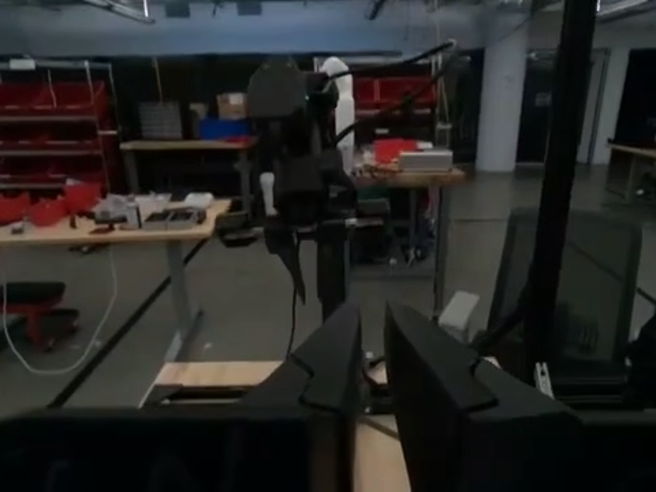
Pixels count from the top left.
[request] Is pixel (x=17, y=223) nearer to the camera than pixel (x=377, y=451), or the other way round?
[reply] Pixel (x=377, y=451).
[request] What is the distance between the camera and pixel (x=476, y=144)?
[reply] About 5.6 m.
[request] From this vantage point, how far off is pixel (x=142, y=253)?
[reply] About 4.3 m.
[request] How far off is pixel (x=194, y=96) from whoever took this picture?
[reply] About 5.0 m.
